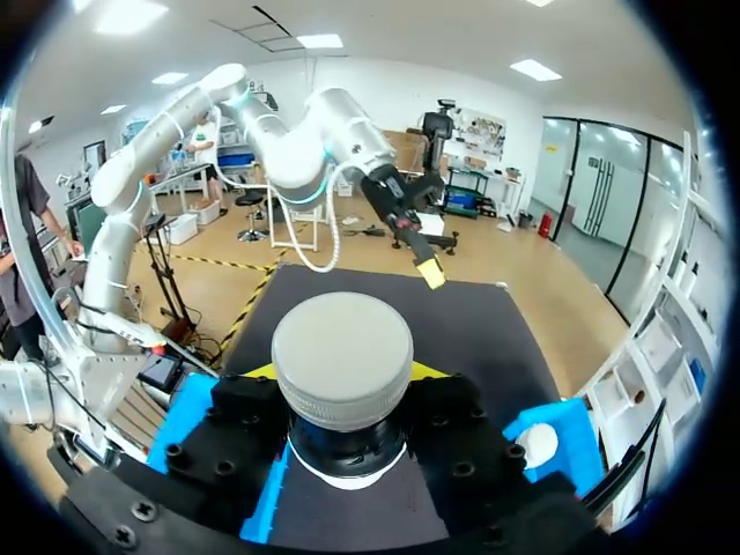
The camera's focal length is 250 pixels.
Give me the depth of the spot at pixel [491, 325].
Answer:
About 521mm.
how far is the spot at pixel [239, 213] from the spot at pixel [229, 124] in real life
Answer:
About 1828mm.
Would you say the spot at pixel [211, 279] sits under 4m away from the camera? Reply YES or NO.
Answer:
YES.
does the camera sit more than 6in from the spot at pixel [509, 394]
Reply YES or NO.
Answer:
YES.
